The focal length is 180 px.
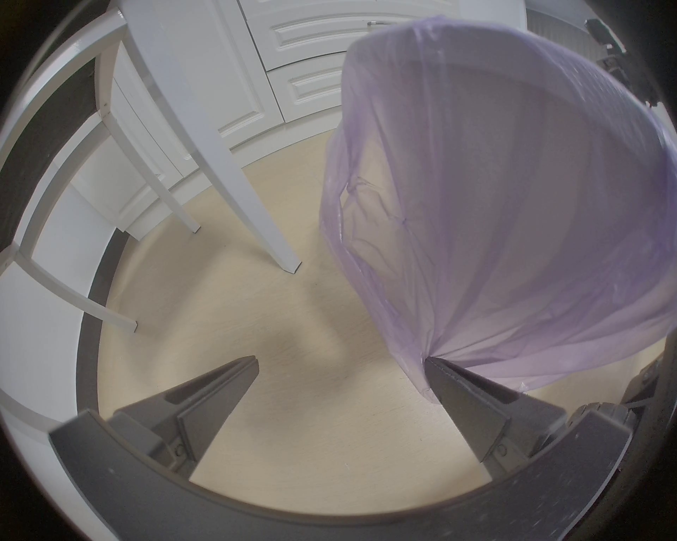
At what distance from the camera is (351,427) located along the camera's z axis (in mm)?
170

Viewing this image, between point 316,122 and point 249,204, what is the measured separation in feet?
1.92

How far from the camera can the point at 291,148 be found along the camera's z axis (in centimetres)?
55.7

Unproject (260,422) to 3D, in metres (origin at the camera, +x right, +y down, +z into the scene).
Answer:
(-0.101, 0.198, 0.185)

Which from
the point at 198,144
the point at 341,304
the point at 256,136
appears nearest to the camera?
the point at 198,144

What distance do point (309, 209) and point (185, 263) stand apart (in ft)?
1.10

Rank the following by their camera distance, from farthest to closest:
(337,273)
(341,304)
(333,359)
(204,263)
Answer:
(204,263) → (337,273) → (341,304) → (333,359)

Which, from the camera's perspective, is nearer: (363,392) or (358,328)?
(363,392)

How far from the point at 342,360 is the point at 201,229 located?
49.8cm

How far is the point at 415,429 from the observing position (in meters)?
0.16

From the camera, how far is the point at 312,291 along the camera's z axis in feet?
0.87

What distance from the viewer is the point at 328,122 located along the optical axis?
549mm

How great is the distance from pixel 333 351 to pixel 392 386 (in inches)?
3.28

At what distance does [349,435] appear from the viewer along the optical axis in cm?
16.6

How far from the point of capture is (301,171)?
1.488 ft

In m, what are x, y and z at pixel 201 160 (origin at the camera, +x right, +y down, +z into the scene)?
(-0.118, -0.095, 0.119)

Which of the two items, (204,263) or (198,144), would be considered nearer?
(198,144)

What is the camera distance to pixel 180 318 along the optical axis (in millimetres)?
291

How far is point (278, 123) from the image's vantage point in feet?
1.60

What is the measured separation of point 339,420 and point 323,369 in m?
0.07

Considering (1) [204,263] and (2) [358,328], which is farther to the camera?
(1) [204,263]

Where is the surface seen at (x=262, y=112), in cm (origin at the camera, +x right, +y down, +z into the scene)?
(-23.9, -50.6, 43.7)

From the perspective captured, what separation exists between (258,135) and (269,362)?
0.67m
